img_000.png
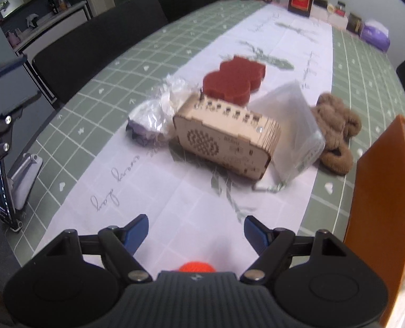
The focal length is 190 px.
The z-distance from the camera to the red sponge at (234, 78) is 29.3 cm.
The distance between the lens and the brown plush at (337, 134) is 21.5 cm.
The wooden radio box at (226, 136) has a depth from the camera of 19.5 cm.
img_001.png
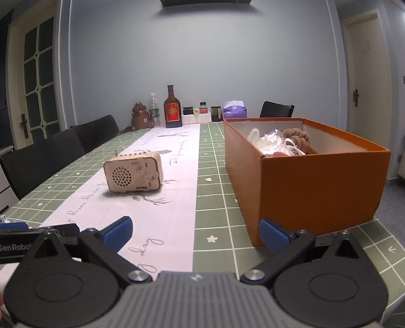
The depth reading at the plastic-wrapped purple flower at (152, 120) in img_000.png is 24.0 cm.
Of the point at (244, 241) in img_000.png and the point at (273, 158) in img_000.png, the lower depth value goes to the point at (244, 241) in img_000.png.
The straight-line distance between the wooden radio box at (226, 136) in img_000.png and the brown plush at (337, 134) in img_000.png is 15.5 cm.
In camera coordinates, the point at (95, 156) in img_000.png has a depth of 27.4 cm.
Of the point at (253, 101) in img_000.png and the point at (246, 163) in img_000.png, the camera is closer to the point at (246, 163) in img_000.png.
